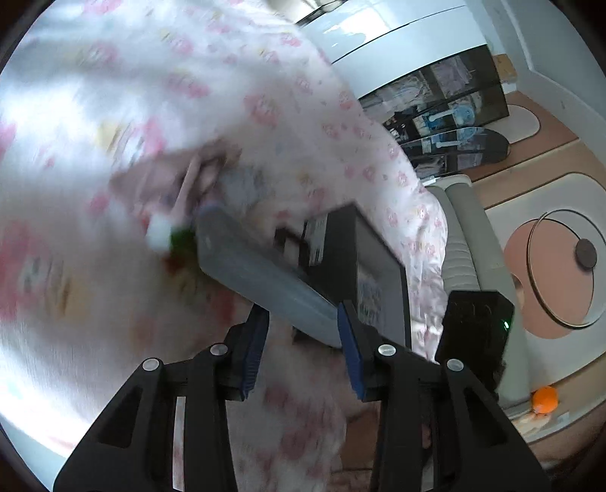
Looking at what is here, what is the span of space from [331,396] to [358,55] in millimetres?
2046

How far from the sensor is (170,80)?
0.234 metres

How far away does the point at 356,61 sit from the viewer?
135.9 cm

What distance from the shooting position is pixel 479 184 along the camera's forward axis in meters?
1.352

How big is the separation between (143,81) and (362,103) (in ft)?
6.424

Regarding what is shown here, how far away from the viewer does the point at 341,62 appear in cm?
138.8

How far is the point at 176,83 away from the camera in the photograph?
9.61 inches

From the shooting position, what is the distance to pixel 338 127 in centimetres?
77.1

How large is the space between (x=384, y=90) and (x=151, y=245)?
2.081 meters

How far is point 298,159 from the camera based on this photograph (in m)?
0.459

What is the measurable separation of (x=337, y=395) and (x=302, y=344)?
129mm

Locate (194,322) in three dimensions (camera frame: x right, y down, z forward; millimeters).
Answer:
(-113, 80, 216)

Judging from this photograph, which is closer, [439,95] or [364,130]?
[364,130]

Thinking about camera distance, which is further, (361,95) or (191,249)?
(361,95)

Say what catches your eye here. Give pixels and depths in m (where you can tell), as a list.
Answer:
- grey bench [462, 265]: 1.031 m
- round rug [561, 273]

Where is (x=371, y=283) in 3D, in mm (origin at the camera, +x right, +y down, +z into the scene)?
(166, 87, 529)

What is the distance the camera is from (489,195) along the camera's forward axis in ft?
4.141
